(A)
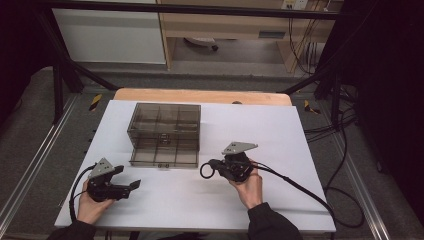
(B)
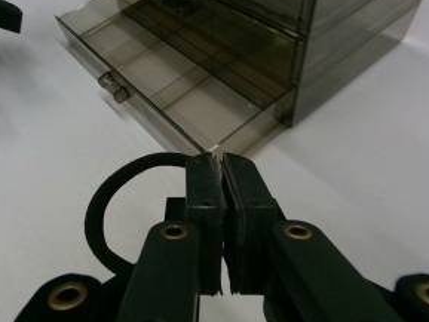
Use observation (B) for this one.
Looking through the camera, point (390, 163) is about 8.2 inches away.
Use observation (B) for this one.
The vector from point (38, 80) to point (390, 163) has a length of 11.5 inches.
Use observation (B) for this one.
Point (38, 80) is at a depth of 11.3 inches.
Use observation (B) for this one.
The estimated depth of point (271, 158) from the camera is 8.5 inches.
